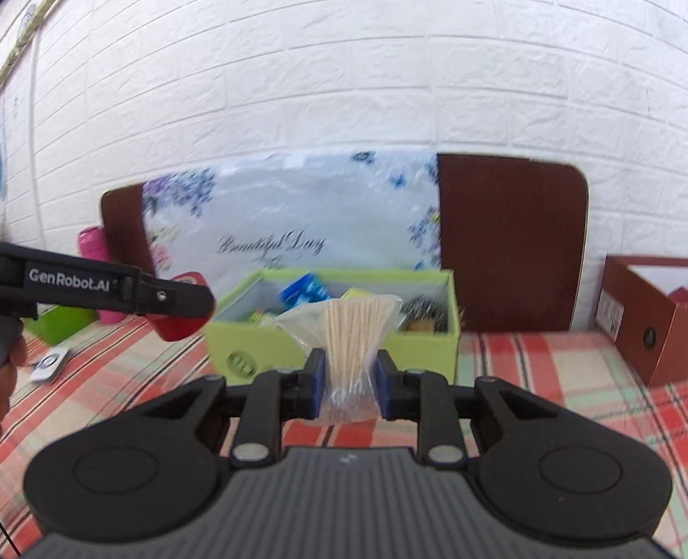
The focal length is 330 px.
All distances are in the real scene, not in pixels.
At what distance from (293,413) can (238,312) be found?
0.349m

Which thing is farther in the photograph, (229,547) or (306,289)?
(306,289)

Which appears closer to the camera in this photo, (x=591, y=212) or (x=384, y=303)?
(x=384, y=303)

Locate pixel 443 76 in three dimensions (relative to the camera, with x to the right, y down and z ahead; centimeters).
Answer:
(12.8, -26.2, 35.7)

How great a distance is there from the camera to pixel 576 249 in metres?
0.368

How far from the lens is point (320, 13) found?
0.355 m

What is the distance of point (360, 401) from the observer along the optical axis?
12.6 cm

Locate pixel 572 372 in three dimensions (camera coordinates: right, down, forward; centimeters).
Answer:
(26.9, 11.1, 31.4)

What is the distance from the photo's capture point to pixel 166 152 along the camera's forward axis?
48.1cm

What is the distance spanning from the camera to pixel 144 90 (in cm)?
44.8

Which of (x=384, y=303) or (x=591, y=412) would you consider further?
(x=591, y=412)

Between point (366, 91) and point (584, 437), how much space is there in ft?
1.439

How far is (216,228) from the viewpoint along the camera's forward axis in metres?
0.479

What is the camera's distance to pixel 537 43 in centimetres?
30.3

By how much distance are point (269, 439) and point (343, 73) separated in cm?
44.6

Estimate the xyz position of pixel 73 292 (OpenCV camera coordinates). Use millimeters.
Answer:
(-93, 4, 86)

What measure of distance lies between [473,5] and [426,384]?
0.477m

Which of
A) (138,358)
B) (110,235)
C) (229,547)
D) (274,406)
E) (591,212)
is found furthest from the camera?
(110,235)

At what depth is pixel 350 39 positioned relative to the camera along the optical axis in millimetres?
363

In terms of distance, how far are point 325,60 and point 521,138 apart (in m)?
0.282

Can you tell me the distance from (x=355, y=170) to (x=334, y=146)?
2.04 inches

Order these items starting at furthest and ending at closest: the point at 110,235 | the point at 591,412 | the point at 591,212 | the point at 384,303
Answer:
the point at 110,235, the point at 591,212, the point at 591,412, the point at 384,303

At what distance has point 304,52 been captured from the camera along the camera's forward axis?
382 mm
